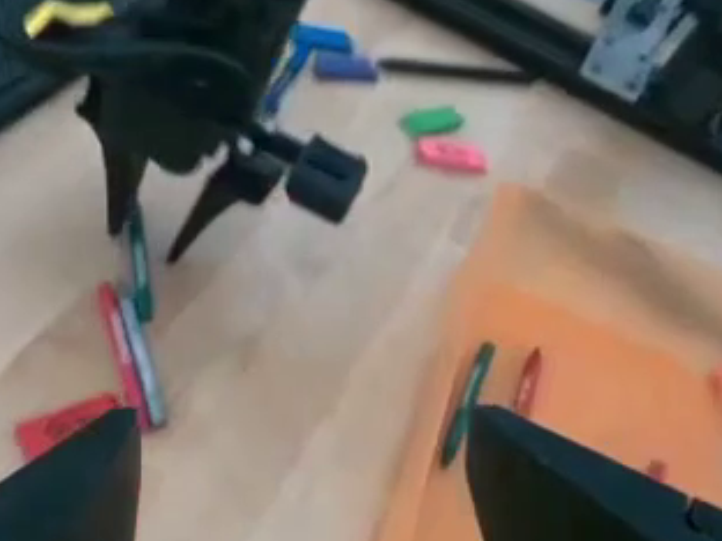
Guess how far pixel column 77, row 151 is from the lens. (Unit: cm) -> 44.0 centimeters
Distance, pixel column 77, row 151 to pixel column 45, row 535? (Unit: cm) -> 41.5 centimeters
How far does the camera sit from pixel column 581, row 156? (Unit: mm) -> 609 millimeters
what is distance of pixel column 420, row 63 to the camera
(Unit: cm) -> 61.2 centimeters
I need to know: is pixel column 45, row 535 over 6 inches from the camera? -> no
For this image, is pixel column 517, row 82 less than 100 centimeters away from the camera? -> yes
